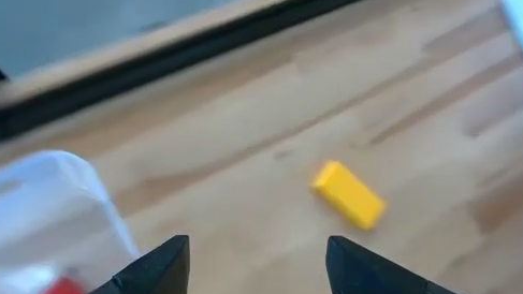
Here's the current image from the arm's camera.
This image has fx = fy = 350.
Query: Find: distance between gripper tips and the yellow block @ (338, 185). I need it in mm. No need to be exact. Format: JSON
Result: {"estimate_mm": 220}
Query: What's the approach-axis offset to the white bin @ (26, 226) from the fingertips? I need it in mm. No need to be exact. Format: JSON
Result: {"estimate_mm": 143}
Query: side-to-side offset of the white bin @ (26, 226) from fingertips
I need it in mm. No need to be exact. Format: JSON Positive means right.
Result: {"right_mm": -169}
